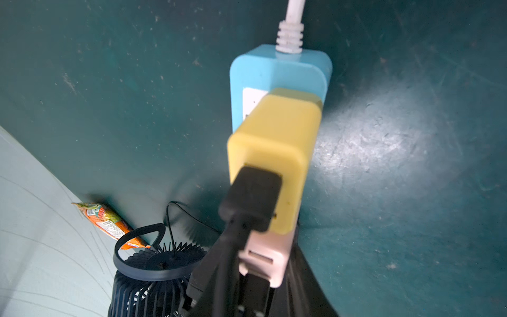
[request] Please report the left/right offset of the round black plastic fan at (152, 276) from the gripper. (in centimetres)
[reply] 13.0 cm to the left, more or less.
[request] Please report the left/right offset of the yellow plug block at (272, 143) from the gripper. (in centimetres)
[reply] 0.5 cm to the right, more or less.
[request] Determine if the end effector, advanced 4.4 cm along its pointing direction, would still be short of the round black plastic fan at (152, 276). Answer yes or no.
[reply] yes
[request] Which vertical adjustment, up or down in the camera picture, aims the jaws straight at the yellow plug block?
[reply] Go up.
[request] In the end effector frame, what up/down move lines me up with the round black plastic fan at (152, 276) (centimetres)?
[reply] 13.2 cm down relative to the gripper axis.
